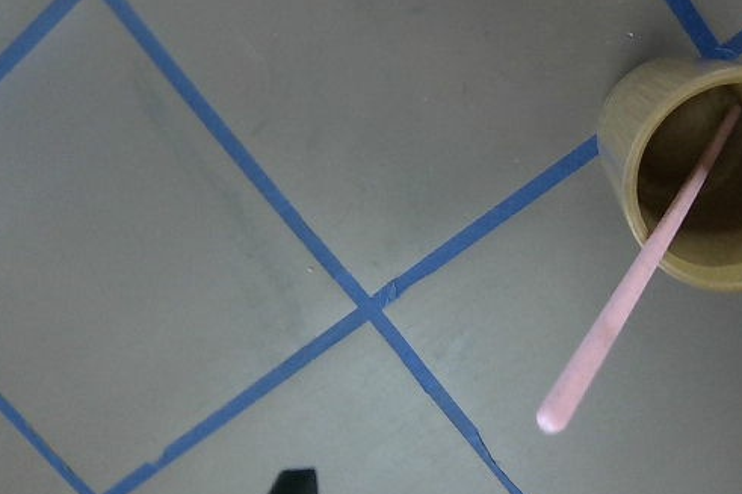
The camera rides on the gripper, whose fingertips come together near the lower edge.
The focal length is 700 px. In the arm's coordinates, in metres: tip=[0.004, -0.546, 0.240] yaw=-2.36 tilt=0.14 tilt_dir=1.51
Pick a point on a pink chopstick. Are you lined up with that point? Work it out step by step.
Pink chopstick: pixel (565, 396)
Spot straight below the gripper: (532, 414)
Gap right in the picture ~ 0.010 m
Gap up in the picture ~ 0.004 m
Picture right, in the arm's axes = (cos(yaw), sin(yaw)) = (cos(-2.36), sin(-2.36)) = (-0.710, -0.704)
Picture up, in the arm's axes = (-sin(yaw), cos(yaw)) = (0.704, -0.710)
Move = gap right * picture right + gap up * picture up = 0.010 * (-0.710, -0.704) + 0.004 * (0.704, -0.710) = (-0.004, -0.010) m
Target = tip + move = (0.004, -0.546) + (-0.004, -0.010) = (0.000, -0.556) m
Length of the move = sqrt((-0.004)**2 + (-0.010)**2) = 0.011 m
Lined up (within 0.02 m)? 0.011 < 0.02, so yes
